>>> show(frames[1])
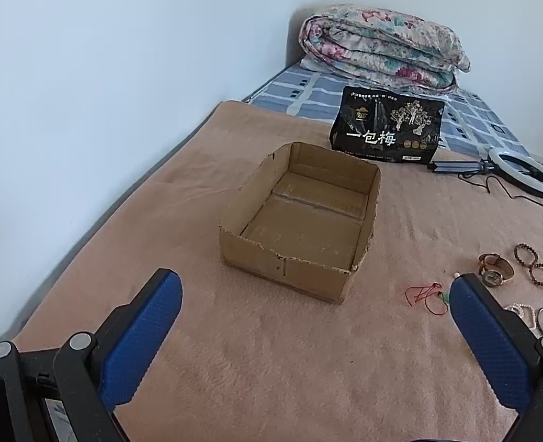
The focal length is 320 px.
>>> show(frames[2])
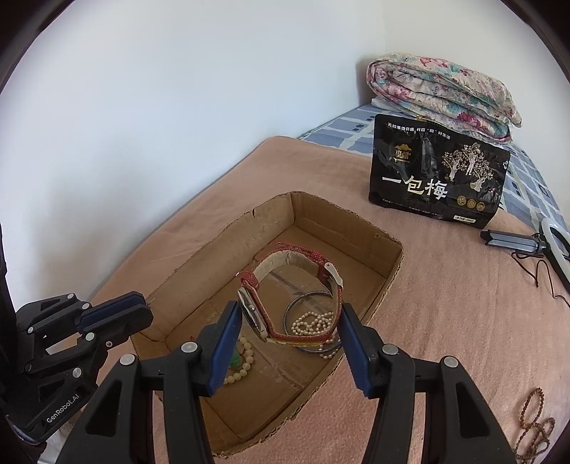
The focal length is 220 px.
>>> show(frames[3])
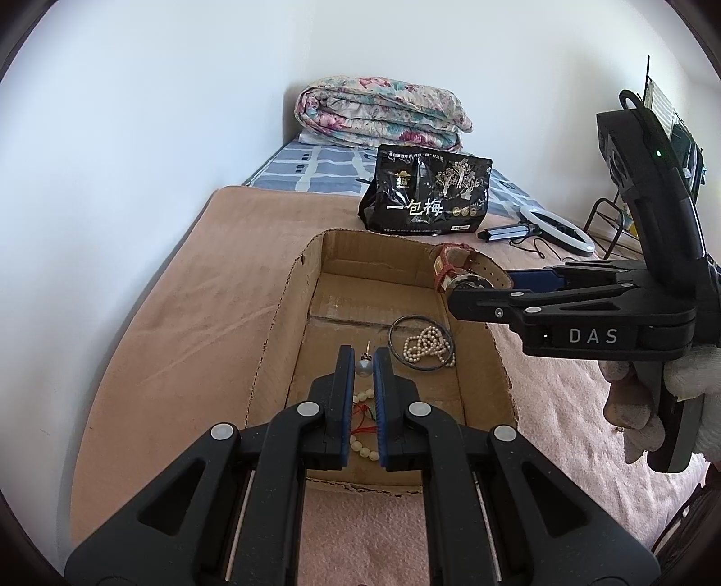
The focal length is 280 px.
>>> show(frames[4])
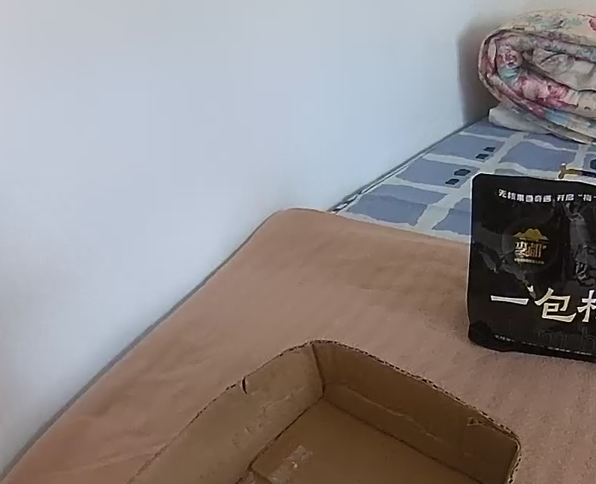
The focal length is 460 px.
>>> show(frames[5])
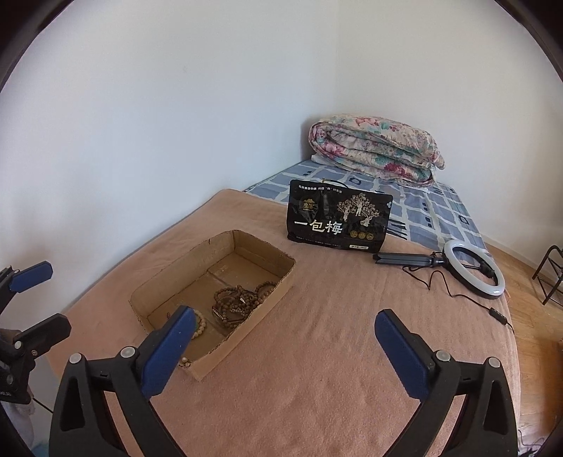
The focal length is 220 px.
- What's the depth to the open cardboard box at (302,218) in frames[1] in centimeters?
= 48.9
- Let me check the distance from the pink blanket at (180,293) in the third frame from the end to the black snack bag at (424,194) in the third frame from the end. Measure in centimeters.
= 39.2
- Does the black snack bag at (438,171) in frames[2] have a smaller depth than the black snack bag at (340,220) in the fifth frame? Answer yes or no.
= yes
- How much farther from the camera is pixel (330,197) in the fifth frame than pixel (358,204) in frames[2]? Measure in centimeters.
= 12.1
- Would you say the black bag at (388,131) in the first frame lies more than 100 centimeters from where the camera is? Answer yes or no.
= no
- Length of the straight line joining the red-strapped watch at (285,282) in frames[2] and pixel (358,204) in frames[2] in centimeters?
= 18.7
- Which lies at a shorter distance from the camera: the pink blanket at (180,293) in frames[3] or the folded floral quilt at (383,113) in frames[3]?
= pink blanket
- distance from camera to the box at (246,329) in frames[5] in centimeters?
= 29.9
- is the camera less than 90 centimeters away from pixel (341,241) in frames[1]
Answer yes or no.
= yes
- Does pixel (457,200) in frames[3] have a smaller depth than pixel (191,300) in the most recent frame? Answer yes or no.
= no
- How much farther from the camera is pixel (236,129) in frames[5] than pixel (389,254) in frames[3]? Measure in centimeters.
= 33.5
